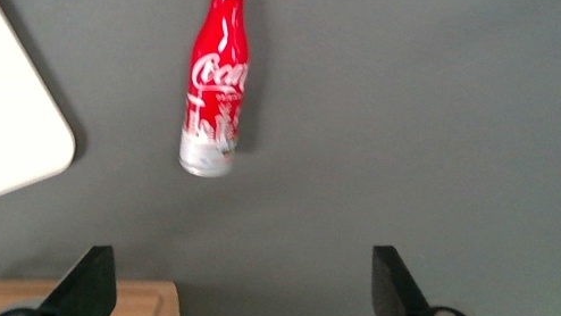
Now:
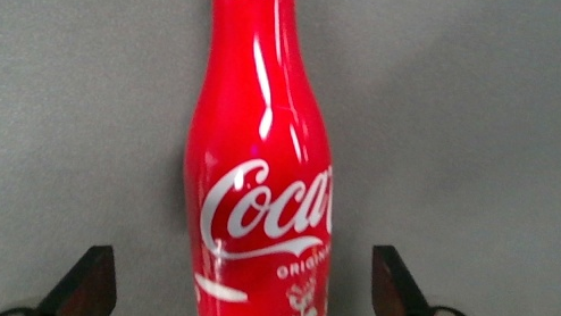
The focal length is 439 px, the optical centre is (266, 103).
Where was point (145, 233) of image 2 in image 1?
[170, 80]
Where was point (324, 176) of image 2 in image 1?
[241, 66]
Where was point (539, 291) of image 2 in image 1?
[341, 148]
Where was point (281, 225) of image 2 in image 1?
[220, 79]
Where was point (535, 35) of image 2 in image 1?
[356, 30]
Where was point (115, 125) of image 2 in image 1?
[166, 32]
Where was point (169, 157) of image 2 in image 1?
[186, 50]
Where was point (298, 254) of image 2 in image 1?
[225, 92]
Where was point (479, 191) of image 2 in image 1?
[320, 95]
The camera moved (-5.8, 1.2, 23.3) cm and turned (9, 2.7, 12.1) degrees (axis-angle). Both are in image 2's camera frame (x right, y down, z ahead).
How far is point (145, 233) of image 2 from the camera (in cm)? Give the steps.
In image 1: (170, 80)
Lens distortion: small
With the camera's turn undone = (170, 80) rotated by (-9, -2.7, -12.1) degrees = (152, 172)
Shift in y = 172 - 233 = -61 px
Pixels from centre = 172 - 103 = 69 px
Depth = (focal length * move down - pixels from centre * move ahead) / shift = (439 * 1.2 - 69 * 23.3) / (-61) = (526.8 - 1607.7) / (-61) = -1080.9 / (-61) = 17.7 cm
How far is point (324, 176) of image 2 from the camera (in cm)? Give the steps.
In image 1: (241, 66)
Lens distortion: small
With the camera's turn undone = (241, 66) rotated by (-9, -2.7, -12.1) degrees = (220, 143)
Shift in x = 220 - 324 = -104 px
Pixels from centre = 220 - 266 = -46 px
Depth = (focal length * move right - pixels from centre * move ahead) / shift = (439 * (-5.8) - (-46) * 23.3) / (-104) = (-2546.2 - (-1071.8)) / (-104) = -1474.4 / (-104) = 14.2 cm
